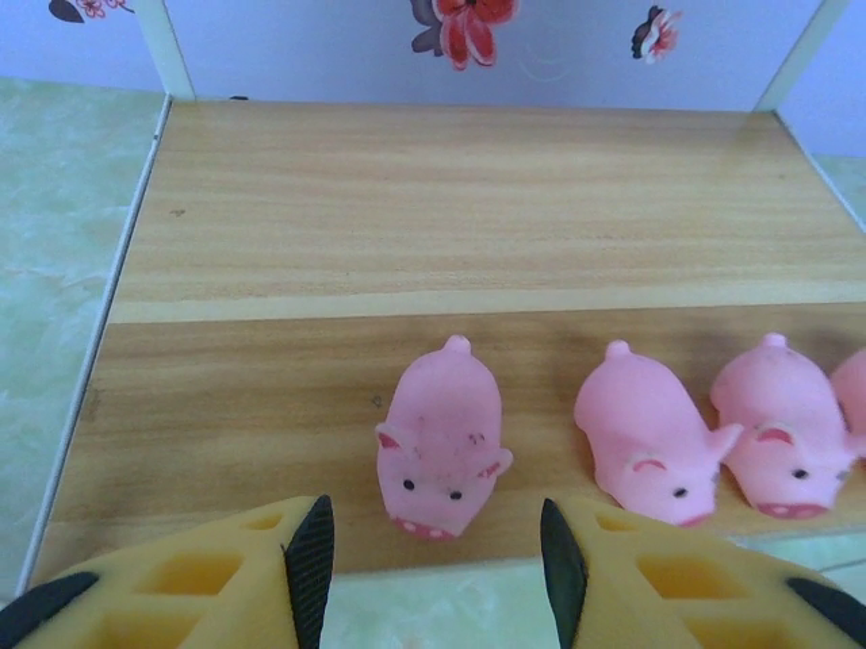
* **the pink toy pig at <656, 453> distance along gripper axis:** 3.0 centimetres.
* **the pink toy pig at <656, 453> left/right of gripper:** Right.
